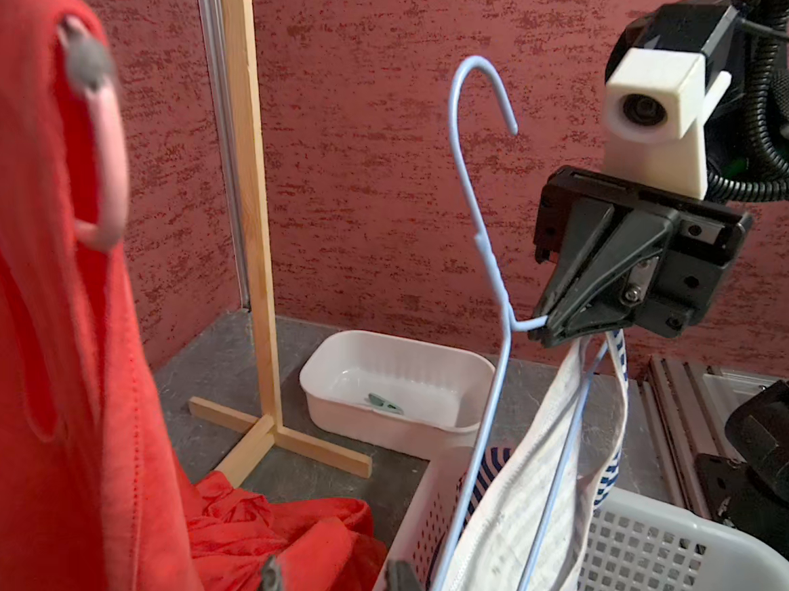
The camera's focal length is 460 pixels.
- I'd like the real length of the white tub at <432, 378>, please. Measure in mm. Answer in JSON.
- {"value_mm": 248}
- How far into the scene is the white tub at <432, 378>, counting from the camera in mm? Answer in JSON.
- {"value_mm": 670}
